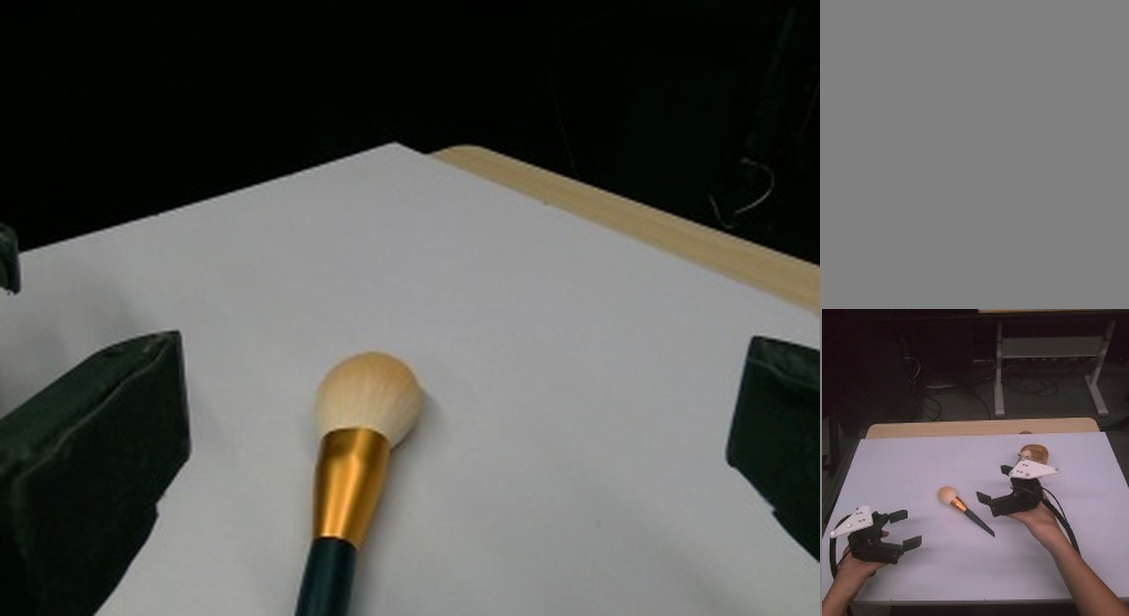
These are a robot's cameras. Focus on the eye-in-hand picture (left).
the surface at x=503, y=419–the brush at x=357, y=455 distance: 0.076 m
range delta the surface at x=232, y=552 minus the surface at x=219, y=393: -0.071 m
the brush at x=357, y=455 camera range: 0.216 m
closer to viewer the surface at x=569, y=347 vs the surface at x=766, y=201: The surface at x=569, y=347
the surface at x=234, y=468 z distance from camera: 0.241 m
